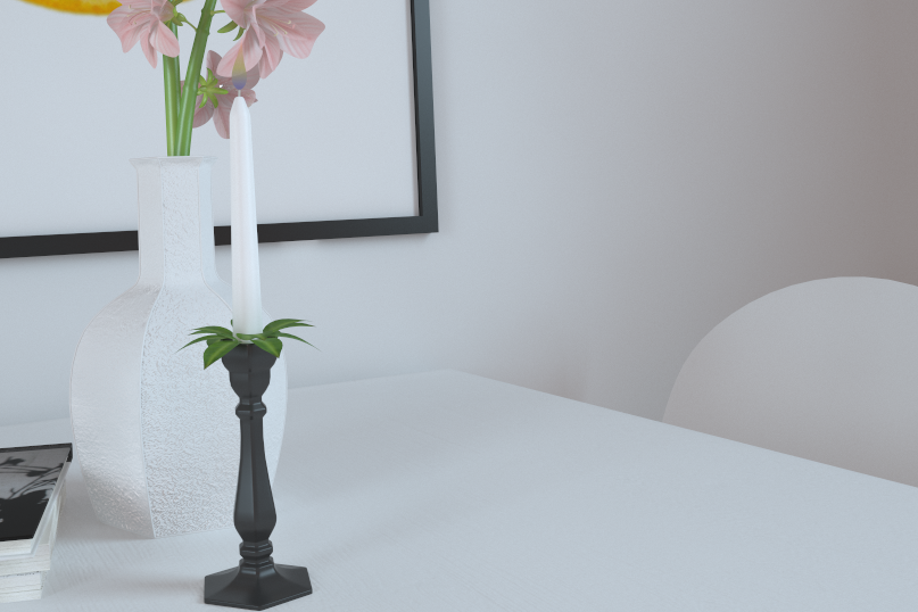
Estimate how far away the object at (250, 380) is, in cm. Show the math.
Edges: (243, 102), (250, 610)
Real span ≈ 27.7 cm
Apparent span = √((250 − 243)² + (610 − 102)²) = 508 px
Focal length ≈ 1010 px
Distance = focal length × real span ÷ apparent span = 1010 × 27.7 ÷ 508 = 55.1 cm
